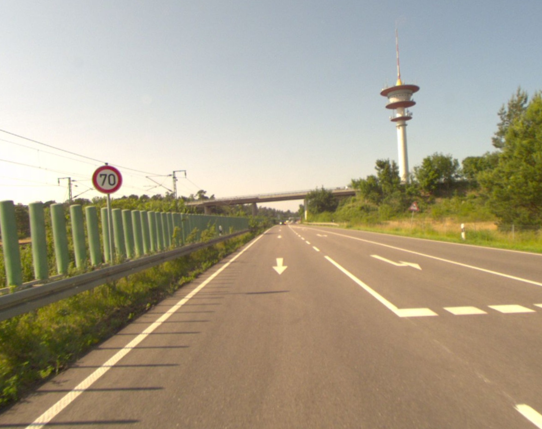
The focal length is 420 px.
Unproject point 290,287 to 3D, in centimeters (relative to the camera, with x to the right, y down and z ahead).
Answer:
(46, 178, 1007)

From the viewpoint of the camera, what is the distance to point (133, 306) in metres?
8.15

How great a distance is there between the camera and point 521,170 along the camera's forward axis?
24297 millimetres

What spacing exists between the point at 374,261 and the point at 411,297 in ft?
22.4

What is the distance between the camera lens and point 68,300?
6642 mm

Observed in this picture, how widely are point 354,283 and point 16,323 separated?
7420 mm

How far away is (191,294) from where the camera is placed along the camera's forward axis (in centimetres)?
991

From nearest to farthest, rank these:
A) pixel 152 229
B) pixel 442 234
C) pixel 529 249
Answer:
1. pixel 152 229
2. pixel 529 249
3. pixel 442 234

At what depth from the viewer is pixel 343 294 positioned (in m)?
9.16

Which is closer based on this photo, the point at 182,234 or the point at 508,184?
the point at 182,234

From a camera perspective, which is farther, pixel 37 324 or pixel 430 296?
pixel 430 296

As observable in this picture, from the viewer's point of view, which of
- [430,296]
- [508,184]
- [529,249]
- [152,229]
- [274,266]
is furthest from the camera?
[508,184]

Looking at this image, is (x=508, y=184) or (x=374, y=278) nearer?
(x=374, y=278)

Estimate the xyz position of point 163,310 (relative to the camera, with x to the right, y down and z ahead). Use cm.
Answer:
(-208, 186, 806)

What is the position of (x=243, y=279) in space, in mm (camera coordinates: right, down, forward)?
(-807, 1875, 11998)

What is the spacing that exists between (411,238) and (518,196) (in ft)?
26.6

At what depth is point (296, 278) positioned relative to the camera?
468 inches

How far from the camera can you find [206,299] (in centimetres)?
901

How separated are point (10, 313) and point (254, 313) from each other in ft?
12.4

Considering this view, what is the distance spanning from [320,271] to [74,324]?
26.2 feet

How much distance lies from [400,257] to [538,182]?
504 inches

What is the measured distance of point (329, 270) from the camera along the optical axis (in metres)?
13.5

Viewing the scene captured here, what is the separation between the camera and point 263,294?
937 cm
